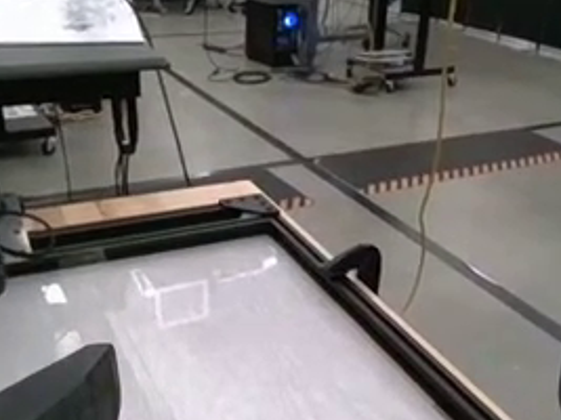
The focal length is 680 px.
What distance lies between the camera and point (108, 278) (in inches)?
29.01

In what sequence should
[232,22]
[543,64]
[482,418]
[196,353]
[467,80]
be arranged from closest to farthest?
[482,418], [196,353], [467,80], [543,64], [232,22]

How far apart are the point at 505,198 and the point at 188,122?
1.952 m

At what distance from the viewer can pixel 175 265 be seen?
76.6 centimetres

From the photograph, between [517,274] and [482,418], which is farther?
[517,274]

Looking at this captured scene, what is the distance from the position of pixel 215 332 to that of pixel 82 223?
0.907 feet

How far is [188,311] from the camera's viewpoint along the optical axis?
67.8 cm

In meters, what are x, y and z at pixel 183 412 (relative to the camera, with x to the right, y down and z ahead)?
(-0.078, 0.163, 0.537)

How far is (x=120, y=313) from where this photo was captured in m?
0.671

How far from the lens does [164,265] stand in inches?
30.13

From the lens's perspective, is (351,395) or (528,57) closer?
(351,395)

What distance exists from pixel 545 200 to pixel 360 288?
2.833 metres

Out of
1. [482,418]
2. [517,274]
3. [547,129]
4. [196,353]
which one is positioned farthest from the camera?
[547,129]

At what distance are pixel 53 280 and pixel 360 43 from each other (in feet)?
17.140

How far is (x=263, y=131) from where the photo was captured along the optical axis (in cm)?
409.9

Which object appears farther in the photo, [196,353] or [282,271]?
[282,271]

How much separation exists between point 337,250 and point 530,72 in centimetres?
364.7

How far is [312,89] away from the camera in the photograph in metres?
5.051

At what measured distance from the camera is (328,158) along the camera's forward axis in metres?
3.699

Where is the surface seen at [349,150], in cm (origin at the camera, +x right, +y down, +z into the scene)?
(38.3, -32.4, 381.8)

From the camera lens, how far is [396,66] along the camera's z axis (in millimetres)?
5159

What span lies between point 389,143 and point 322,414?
3505mm

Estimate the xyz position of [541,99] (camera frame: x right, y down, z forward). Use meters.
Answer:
(1.852, -0.776, 4.920)
